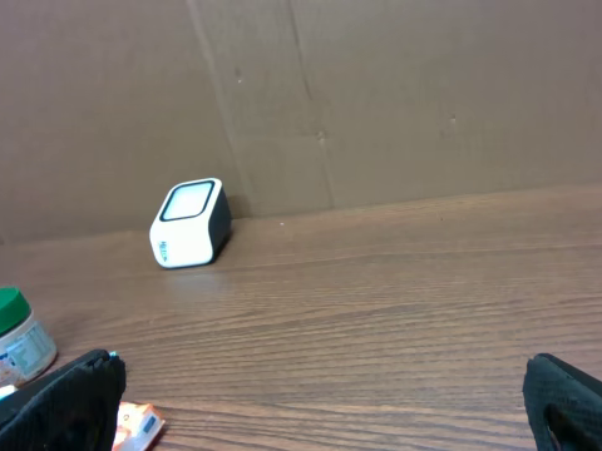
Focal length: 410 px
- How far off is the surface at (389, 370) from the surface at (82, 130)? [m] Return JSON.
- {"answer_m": 0.669}
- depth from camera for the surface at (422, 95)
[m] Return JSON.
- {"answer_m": 0.544}
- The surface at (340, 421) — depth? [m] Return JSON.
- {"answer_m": 0.295}
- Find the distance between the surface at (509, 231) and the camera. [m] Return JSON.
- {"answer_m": 0.467}
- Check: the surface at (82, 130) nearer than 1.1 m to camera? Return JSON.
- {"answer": true}
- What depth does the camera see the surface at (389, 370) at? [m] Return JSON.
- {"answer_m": 0.327}
